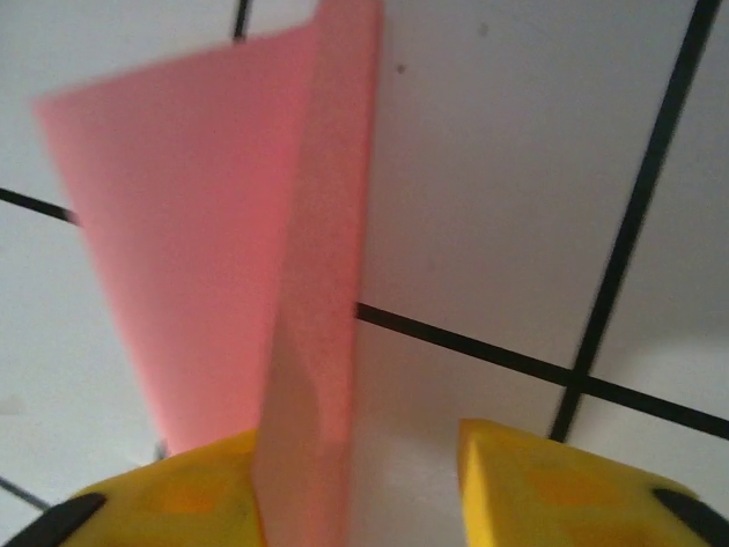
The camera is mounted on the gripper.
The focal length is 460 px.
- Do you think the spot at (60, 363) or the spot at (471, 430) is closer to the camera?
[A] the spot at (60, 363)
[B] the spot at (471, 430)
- B
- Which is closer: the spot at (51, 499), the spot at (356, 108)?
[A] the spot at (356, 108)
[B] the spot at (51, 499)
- A
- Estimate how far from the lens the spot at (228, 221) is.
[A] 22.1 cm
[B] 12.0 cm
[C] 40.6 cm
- B
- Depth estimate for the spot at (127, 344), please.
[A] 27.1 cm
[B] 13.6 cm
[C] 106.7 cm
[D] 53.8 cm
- B
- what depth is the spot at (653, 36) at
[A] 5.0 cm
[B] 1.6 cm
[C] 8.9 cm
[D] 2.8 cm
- C
